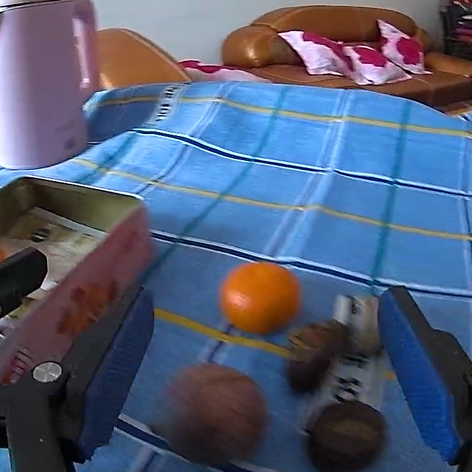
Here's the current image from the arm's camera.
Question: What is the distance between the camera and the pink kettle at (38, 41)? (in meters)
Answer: Its depth is about 0.393m.

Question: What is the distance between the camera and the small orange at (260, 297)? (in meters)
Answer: Its depth is about 0.220m.

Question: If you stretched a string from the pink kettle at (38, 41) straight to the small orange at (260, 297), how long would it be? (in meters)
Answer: 0.389m or so.

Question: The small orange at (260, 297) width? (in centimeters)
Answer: Best guess: 4.7cm.

